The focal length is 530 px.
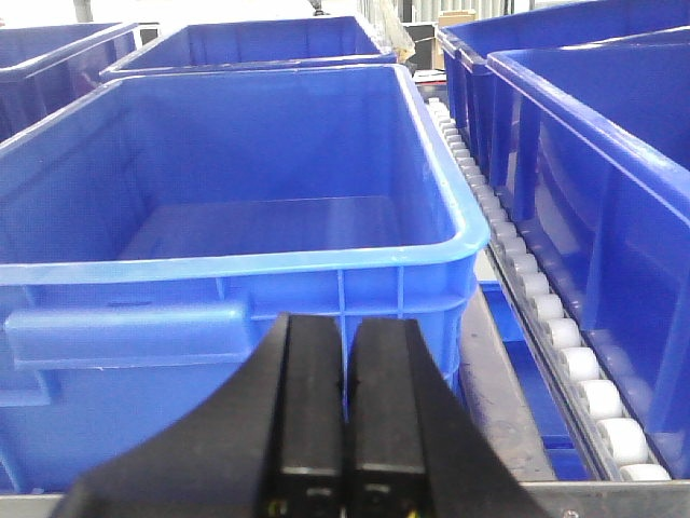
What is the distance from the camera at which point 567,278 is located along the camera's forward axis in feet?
1.518

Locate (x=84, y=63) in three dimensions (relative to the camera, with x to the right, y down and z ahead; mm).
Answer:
(-388, -270, 844)

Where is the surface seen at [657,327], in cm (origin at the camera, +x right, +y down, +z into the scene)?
(19.2, 5.5, 31.6)

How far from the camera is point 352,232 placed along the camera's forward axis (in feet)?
1.882

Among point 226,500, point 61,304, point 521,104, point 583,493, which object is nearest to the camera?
point 226,500

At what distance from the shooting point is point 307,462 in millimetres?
77

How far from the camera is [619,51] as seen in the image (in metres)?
0.614

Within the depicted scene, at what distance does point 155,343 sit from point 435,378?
0.172 metres

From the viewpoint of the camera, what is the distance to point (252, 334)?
24.2 cm

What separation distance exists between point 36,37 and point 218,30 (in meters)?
0.352

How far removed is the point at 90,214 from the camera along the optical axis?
0.497 meters

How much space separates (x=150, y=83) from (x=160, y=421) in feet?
1.397

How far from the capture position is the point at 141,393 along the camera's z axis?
26.3 centimetres

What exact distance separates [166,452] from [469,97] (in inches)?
29.78

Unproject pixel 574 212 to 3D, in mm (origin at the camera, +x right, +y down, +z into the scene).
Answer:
(195, -18, 429)

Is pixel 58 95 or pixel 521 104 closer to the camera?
pixel 521 104

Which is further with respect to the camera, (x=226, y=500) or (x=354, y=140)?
(x=354, y=140)

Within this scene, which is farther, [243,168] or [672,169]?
[243,168]

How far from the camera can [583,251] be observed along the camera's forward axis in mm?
417

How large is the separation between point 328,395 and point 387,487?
2.1 centimetres

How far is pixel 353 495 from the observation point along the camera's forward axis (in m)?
0.076

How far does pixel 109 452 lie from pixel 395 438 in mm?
264

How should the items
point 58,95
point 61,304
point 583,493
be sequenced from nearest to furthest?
point 61,304, point 583,493, point 58,95
